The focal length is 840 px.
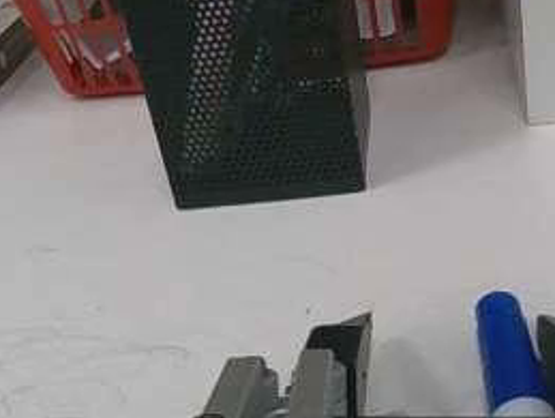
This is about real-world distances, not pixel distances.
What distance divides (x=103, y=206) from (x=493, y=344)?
18.8 cm

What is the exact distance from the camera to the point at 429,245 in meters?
0.274

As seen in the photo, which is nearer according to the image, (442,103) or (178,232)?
(178,232)

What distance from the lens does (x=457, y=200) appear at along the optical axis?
29.3 centimetres

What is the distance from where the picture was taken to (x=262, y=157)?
309 millimetres

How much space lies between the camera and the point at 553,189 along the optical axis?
0.287 metres

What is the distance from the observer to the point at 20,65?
19.79 inches

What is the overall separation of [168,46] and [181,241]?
0.068m

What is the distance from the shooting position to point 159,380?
24.6 cm

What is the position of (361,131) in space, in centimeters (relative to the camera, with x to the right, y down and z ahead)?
(3.2, -2.9, 32.0)

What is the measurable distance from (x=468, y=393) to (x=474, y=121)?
0.156m

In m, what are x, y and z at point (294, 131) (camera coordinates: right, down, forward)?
(0.007, -0.028, 0.302)

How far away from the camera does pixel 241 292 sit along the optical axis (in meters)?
0.273

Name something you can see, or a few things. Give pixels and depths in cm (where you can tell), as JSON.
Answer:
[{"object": "black mesh pen holder", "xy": [236, 28]}, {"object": "white table", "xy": [1, 296], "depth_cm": 29.9}, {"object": "blue-capped pen", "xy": [508, 356], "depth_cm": 18.9}]

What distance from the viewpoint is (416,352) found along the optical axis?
232 millimetres

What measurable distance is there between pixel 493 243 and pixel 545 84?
0.285ft

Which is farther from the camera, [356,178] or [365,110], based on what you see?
[365,110]
